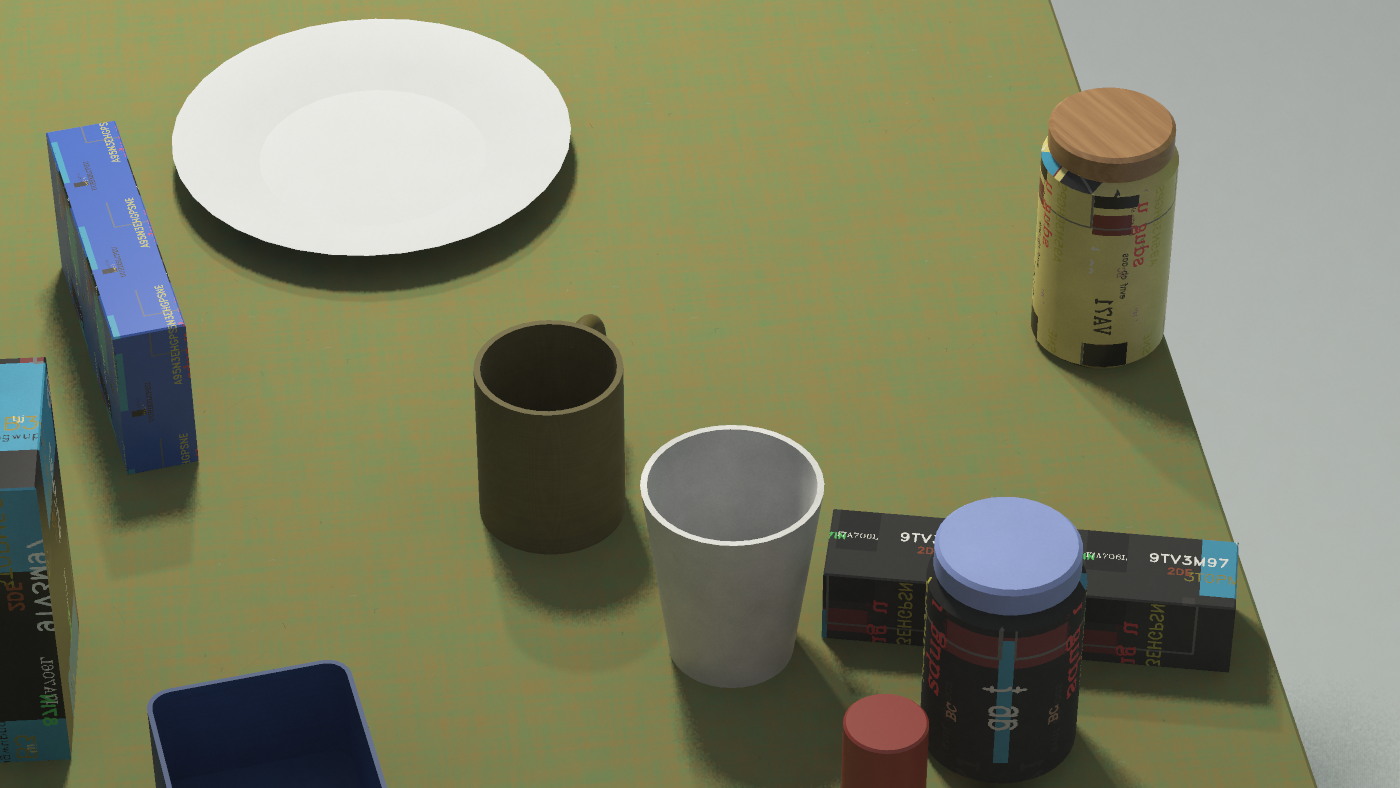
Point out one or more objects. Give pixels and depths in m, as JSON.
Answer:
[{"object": "plate", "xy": [371, 137], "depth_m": 2.309}, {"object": "cup", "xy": [731, 548], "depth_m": 1.920}]

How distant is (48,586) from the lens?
6.192ft

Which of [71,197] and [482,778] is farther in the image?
[71,197]

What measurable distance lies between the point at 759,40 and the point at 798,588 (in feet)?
1.655

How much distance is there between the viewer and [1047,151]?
6.939 feet

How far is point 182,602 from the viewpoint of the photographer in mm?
2035

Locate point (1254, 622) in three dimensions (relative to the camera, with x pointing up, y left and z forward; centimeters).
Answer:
(-10.6, -25.8, 202.5)

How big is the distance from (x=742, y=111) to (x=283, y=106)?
24.5 centimetres

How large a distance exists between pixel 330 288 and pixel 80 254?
14.9 cm

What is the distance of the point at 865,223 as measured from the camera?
2258 mm

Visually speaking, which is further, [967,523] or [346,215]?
[346,215]

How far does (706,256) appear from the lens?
2.237 meters

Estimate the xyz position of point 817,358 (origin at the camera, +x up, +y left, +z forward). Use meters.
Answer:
(0.018, -0.059, 2.173)

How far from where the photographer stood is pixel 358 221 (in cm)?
225.3

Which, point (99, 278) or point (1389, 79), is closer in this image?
point (99, 278)

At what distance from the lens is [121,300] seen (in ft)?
6.797

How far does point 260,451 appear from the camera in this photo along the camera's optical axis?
211.9 cm

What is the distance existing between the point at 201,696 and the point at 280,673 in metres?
0.036
